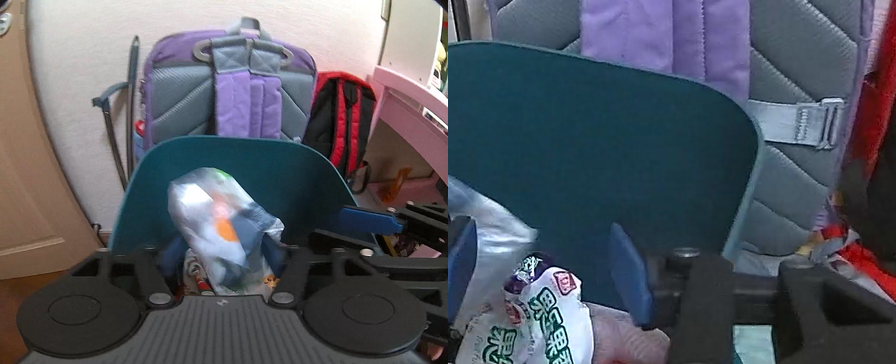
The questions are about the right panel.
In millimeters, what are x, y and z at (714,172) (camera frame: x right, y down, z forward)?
(23, -5, 283)

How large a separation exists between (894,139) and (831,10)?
195mm

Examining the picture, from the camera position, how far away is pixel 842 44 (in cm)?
35.4

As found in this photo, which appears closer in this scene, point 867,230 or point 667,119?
point 667,119

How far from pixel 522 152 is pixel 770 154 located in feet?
0.67

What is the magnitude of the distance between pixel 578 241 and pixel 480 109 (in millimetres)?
116

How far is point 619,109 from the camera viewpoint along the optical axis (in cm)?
29.9

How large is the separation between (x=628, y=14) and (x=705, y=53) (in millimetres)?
59

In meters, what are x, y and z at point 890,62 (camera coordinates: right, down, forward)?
(0.217, -0.105, 0.463)

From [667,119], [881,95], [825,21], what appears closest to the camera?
[667,119]

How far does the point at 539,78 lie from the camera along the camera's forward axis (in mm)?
304

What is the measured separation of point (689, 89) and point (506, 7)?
0.19 meters

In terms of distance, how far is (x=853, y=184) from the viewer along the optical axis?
466 mm

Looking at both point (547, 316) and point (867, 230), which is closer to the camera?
point (547, 316)

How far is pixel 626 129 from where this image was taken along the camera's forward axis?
305mm

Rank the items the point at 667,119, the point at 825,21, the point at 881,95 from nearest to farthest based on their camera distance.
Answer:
the point at 667,119 → the point at 825,21 → the point at 881,95

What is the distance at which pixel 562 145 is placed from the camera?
326 mm

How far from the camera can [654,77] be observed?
28.1 centimetres

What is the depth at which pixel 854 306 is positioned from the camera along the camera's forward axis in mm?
86

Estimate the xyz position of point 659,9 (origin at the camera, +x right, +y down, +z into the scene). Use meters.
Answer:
(-0.005, -0.112, 0.328)

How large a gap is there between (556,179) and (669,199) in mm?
82

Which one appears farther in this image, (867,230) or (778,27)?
(867,230)

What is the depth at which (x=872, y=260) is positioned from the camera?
509 mm
